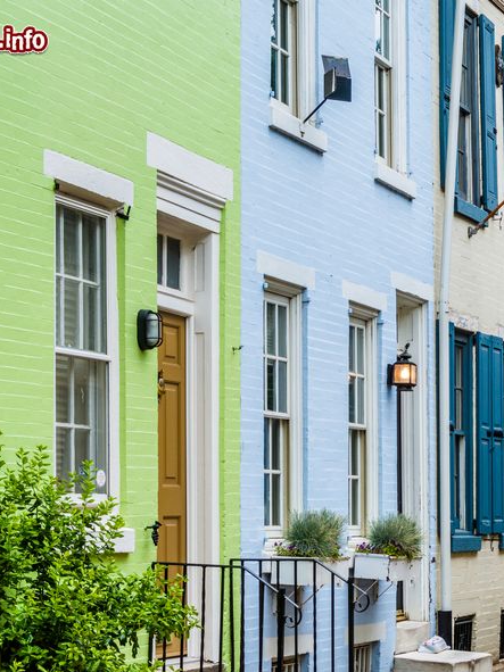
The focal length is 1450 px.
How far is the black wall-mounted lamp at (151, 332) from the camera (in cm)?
846.1
